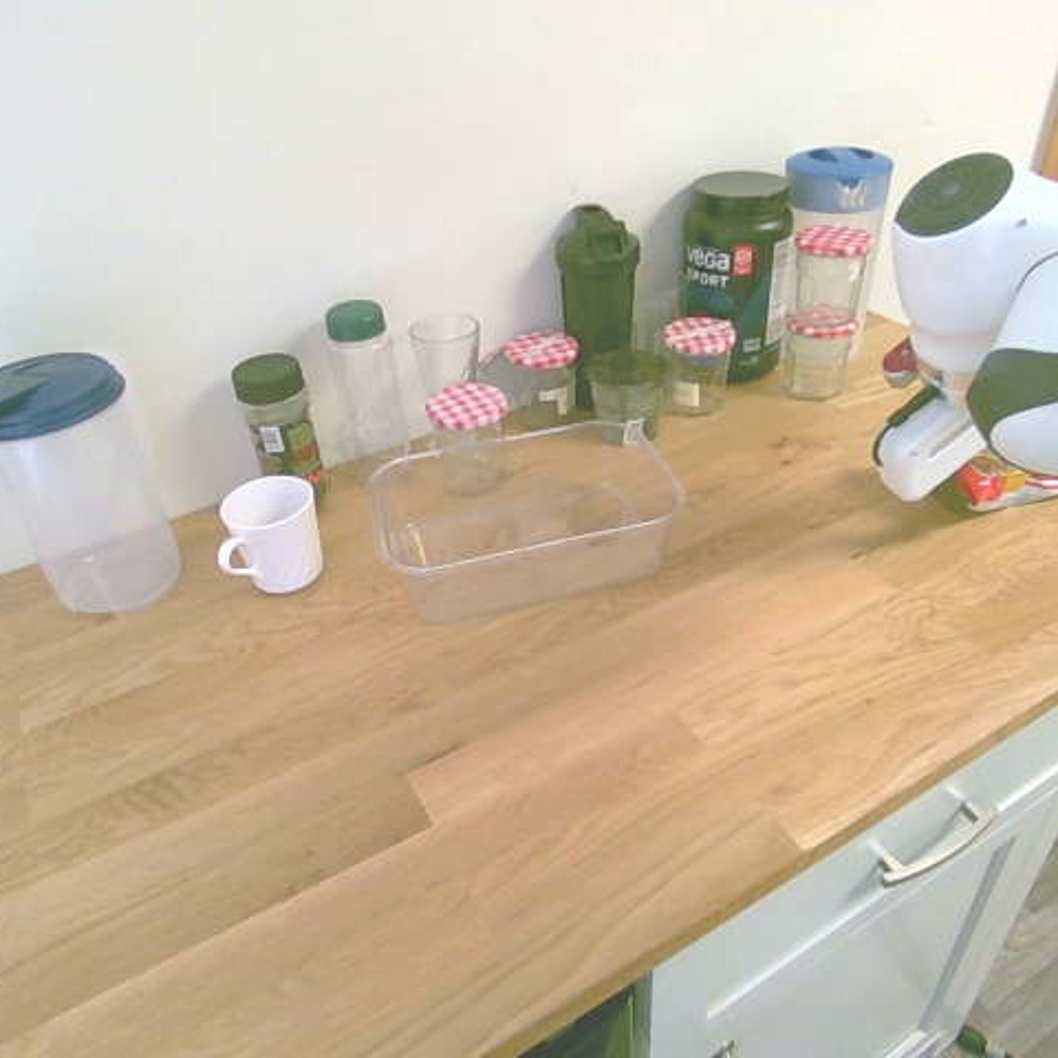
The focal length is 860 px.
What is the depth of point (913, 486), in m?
0.686
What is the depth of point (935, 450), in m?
0.673
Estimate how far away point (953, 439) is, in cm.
67.3
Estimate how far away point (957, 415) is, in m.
0.651
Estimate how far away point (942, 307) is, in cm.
55.7
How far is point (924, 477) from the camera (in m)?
0.685
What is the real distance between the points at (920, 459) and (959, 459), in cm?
4.8
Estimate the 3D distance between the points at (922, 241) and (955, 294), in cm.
4.3
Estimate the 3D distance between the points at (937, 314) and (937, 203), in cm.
7.2
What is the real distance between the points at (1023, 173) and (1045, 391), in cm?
14.2
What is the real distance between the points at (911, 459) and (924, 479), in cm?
3.6
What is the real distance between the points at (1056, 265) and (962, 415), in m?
0.164
